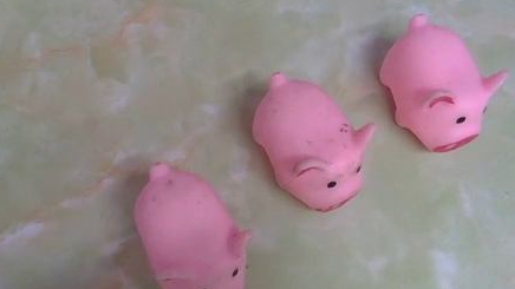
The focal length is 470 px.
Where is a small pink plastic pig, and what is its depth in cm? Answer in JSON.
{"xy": [435, 80], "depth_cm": 16.4}
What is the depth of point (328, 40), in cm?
19.4
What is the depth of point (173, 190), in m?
0.145
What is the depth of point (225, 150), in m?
0.176
